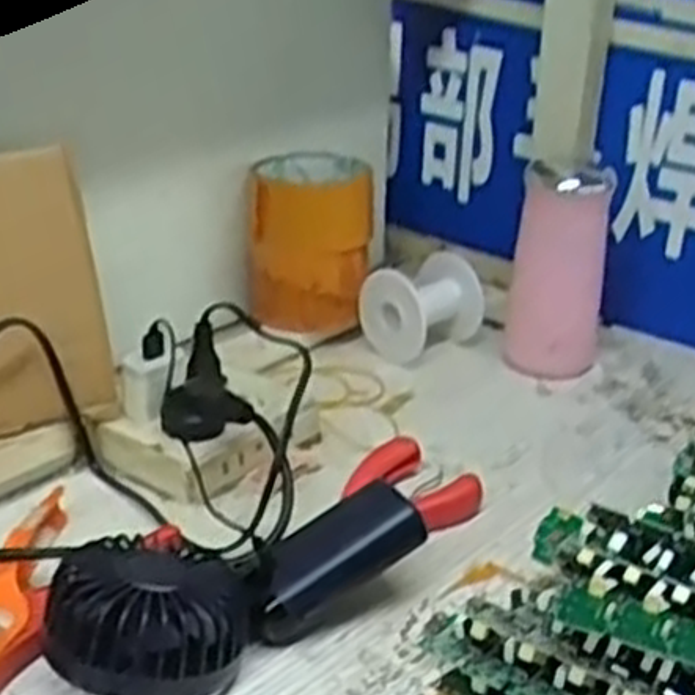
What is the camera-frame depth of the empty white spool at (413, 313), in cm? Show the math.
Edges: (361, 328), (480, 281)
Actual size across the line of sight ≈ 9.2 cm
Size in the image = √((480 − 361)² + (328 − 281)²) = 128 px
Focal length ≈ 1120 px
Distance from the camera = focal length × actual size ÷ size in the image = 1120 × 9.2 ÷ 128 = 80.5 cm
